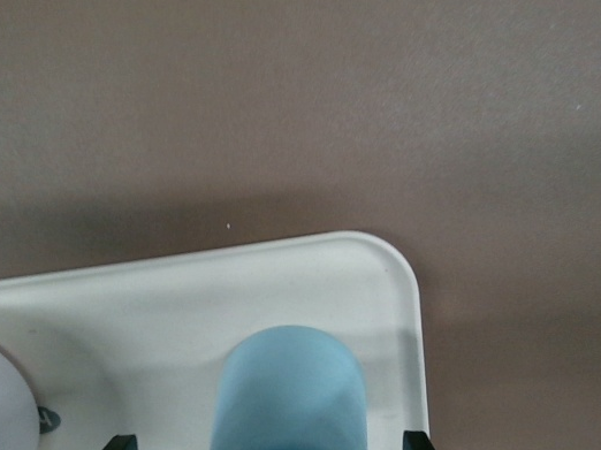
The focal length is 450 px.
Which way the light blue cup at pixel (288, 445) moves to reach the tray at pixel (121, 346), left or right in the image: left.
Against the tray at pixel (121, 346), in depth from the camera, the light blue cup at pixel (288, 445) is closer.
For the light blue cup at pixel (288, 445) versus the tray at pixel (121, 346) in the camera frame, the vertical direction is down.
